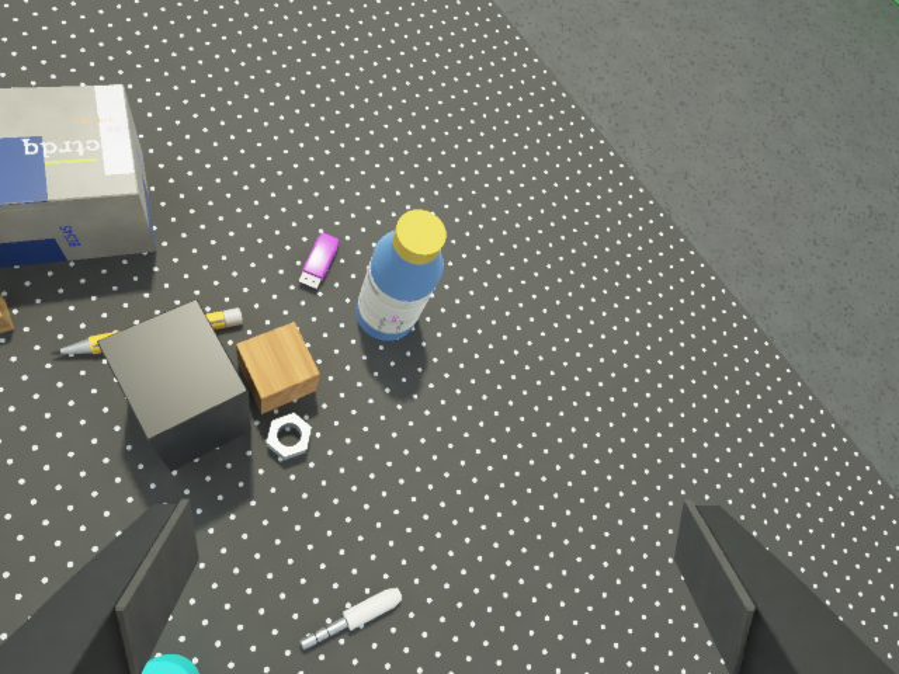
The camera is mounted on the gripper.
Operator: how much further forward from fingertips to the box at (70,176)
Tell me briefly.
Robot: Approx. 30.9 cm.
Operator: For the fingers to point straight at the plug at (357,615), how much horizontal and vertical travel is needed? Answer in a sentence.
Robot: Move 5.2 cm to the left and 23.6 cm down.
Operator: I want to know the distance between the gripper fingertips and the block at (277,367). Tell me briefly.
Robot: My estimate: 32.4 cm.
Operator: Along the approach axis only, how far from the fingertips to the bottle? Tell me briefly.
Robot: About 29.3 cm, forward only.
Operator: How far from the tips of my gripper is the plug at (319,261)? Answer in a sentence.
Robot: It measures 39.5 cm.
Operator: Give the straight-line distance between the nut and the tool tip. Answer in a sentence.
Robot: It's 34.0 cm.
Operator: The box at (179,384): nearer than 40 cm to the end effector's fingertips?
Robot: Yes.
